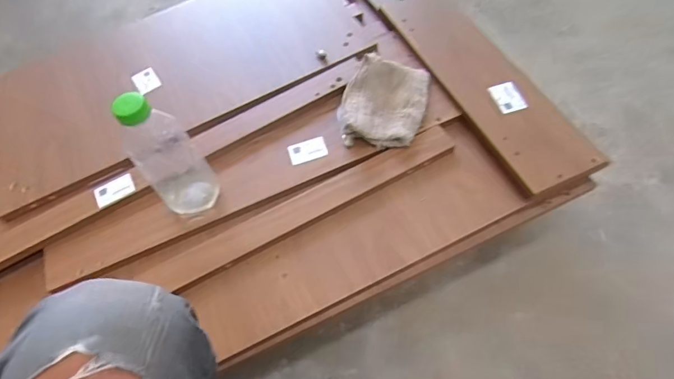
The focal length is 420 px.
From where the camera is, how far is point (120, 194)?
26.62 inches

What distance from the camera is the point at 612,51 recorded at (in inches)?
38.80

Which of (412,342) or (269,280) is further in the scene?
(412,342)

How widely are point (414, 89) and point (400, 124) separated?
0.08 meters

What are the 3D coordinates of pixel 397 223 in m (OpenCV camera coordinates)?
(0.092, 0.052, 0.635)

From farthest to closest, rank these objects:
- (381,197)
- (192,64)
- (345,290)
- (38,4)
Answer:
(38,4)
(192,64)
(381,197)
(345,290)

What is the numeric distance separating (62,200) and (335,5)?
2.034 ft

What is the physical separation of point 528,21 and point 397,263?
2.630ft

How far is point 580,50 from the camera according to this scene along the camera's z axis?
3.290ft

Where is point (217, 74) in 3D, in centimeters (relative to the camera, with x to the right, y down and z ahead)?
(-22.3, -21.6, 78.9)

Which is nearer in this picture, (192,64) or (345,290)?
(345,290)

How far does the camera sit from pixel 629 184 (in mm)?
778

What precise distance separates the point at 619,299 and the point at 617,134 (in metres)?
0.33

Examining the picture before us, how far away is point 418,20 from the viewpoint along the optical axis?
0.81 metres

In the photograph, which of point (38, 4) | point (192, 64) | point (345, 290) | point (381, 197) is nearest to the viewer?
point (345, 290)

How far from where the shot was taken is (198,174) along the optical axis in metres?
0.66

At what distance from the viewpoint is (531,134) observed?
65.1 centimetres

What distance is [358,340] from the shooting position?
2.284ft

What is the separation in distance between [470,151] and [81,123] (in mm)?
685

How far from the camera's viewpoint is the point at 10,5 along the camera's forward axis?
123.9cm

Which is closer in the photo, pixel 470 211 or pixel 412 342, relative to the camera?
pixel 470 211

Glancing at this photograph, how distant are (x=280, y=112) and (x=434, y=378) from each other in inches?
19.74

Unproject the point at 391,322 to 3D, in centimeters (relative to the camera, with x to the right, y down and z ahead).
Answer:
(9.1, 22.3, 70.5)
